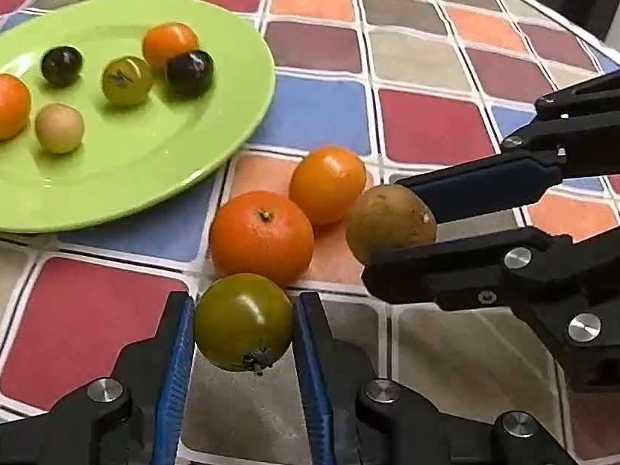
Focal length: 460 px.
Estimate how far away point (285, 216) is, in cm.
17.1
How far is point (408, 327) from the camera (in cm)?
17.0
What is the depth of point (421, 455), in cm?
6.1
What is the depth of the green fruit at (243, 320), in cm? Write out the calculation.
True size ≈ 2.6 cm
Opposite edges: (236, 370), (250, 274)
Apparent size = √((250 - 236)² + (370 - 274)²) = 97 px
Depth = focal length · true size / apparent size = 460 · 2.6 / 97 = 12.3 cm
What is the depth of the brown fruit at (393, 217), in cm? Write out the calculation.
True size ≈ 2.7 cm
Opposite edges: (345, 234), (427, 206)
Apparent size = √((427 - 345)² + (234 - 206)²) = 87 px
Depth = focal length · true size / apparent size = 460 · 2.7 / 87 = 14.3 cm
